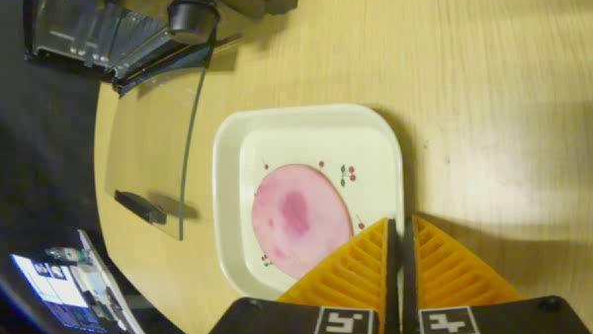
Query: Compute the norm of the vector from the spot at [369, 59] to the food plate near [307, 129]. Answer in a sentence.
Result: I get 2.3 inches.
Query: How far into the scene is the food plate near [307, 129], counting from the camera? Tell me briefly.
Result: Depth: 7.4 inches.
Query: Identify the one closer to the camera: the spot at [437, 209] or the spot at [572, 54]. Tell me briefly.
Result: Closer: the spot at [572, 54]
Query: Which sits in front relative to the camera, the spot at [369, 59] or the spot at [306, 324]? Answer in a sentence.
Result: The spot at [306, 324] is closest.
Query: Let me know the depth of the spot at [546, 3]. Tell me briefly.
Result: 3.7 inches, roughly.
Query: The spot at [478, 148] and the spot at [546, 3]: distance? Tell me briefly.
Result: Just about 3.4 inches.
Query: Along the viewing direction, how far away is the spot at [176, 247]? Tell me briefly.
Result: Roughly 13.5 inches from the viewpoint.
